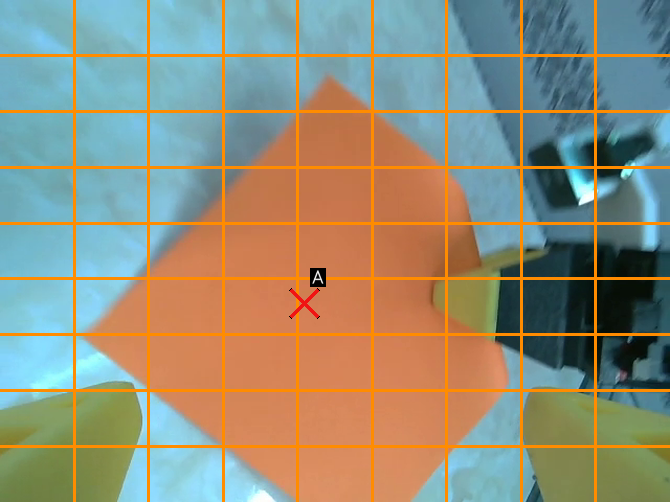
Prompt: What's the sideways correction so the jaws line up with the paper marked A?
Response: 0.5 inches left, more or less.

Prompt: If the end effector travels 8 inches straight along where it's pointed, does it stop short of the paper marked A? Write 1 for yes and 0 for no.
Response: 0

